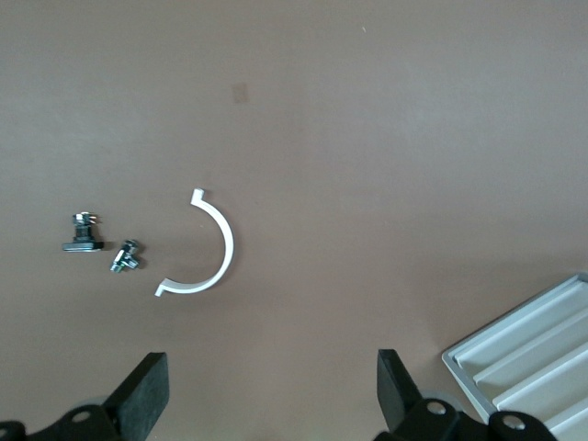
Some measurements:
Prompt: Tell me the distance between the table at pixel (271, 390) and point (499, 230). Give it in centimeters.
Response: 49 cm.

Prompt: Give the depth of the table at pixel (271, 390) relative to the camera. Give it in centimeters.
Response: 64 cm.

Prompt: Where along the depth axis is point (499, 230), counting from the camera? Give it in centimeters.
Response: 60 cm.

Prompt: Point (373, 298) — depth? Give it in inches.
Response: 24 in.

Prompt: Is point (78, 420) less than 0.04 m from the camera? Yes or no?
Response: No.

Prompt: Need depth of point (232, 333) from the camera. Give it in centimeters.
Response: 63 cm.

